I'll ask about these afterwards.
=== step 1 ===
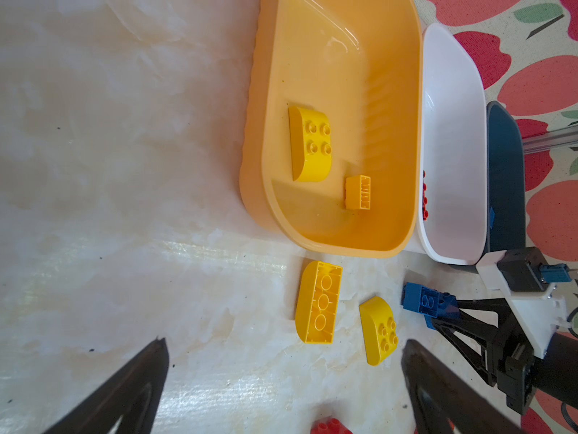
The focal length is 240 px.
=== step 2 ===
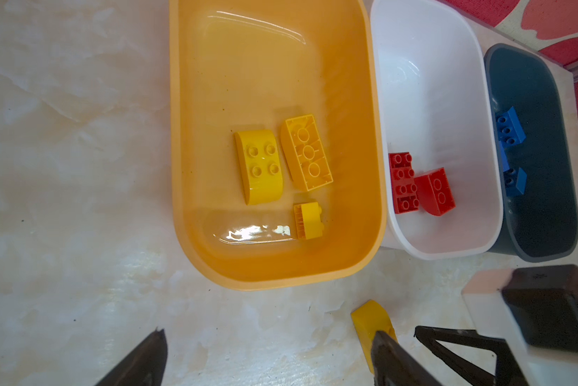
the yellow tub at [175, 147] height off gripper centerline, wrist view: Up 5cm
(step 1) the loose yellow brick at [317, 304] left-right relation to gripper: Right
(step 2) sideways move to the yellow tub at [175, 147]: Left 5cm
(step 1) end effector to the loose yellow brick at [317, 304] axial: 9cm
